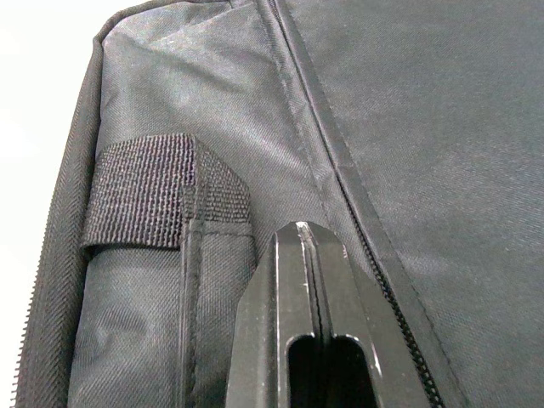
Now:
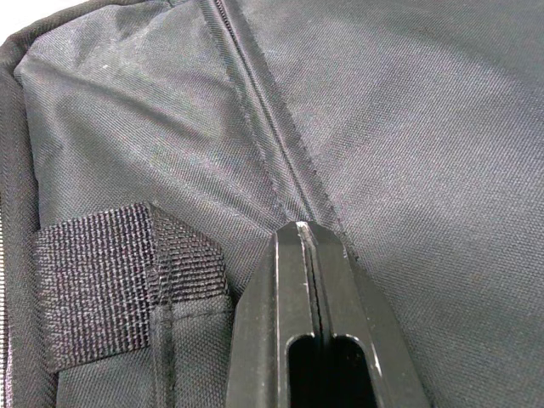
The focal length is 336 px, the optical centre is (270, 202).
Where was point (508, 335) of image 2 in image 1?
out of view
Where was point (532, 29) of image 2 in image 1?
out of view
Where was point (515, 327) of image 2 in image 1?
out of view
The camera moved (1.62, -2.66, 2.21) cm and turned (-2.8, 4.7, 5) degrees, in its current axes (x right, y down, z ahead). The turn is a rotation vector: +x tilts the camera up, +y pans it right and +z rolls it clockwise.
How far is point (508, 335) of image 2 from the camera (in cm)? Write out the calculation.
Same point in image 1: out of view, so can't triangulate
Depth: about 7.5 cm
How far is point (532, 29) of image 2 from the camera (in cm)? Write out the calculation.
Same point in image 1: out of view, so can't triangulate
Depth: about 10.9 cm
